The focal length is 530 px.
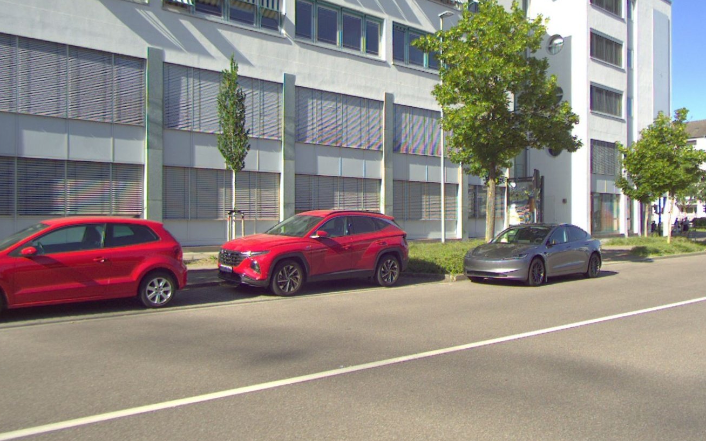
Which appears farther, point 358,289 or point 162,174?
point 162,174

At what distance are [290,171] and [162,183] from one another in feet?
16.9

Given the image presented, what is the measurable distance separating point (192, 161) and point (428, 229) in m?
12.8

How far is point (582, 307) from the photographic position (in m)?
8.74

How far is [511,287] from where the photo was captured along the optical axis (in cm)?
1165

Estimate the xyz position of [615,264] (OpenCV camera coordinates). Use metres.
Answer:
(8.68, 1.41, 17.66)

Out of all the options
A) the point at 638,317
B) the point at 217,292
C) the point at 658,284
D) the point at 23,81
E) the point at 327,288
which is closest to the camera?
the point at 638,317

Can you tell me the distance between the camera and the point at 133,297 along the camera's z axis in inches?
372

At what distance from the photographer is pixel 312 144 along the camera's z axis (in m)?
22.5

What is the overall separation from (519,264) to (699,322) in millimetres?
4544

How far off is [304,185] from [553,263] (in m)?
12.0

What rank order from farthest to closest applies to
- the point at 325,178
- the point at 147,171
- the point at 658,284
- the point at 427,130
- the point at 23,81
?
the point at 427,130 → the point at 325,178 → the point at 147,171 → the point at 23,81 → the point at 658,284

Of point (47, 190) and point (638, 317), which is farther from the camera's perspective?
point (47, 190)

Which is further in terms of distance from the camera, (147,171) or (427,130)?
(427,130)

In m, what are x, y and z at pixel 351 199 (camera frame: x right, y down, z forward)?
(-0.07, -0.90, 24.02)

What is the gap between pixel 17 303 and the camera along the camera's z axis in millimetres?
7561

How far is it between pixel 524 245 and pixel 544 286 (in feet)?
3.44

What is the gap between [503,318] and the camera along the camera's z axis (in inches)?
306

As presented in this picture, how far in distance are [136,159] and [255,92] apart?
5292mm

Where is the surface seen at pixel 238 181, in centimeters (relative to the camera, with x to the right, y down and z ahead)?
(-445, -143, 2059)

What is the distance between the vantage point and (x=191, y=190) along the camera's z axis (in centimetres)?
1947

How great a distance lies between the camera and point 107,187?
58.0ft

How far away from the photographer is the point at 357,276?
1306cm
